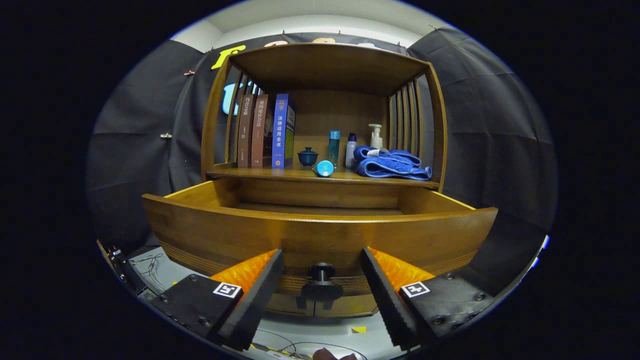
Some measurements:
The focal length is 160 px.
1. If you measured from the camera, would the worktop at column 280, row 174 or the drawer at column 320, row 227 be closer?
The drawer
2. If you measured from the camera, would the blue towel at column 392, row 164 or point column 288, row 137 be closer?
The blue towel at column 392, row 164
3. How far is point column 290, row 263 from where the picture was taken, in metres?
0.146 metres
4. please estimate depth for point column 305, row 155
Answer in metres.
0.505 metres
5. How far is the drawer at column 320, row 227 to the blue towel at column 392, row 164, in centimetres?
26.6 centimetres
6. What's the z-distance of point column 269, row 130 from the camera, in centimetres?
48.1 centimetres
